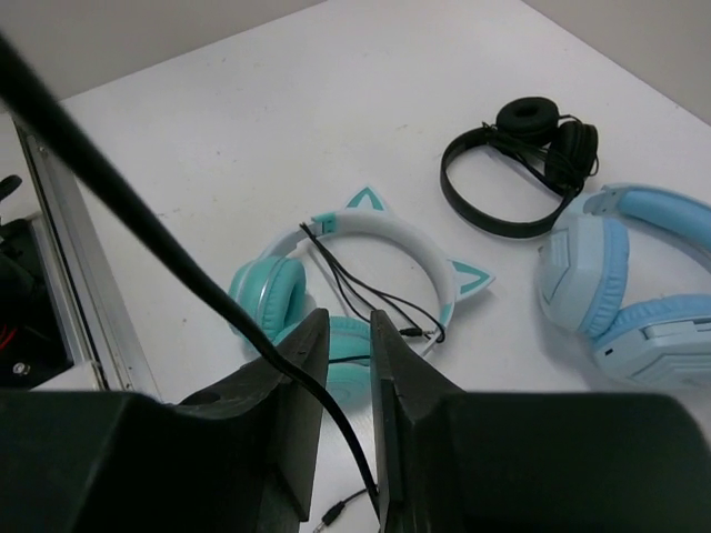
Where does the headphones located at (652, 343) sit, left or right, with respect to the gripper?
Right
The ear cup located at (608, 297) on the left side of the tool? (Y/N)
N
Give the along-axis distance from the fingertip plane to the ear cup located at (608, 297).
0.112 meters
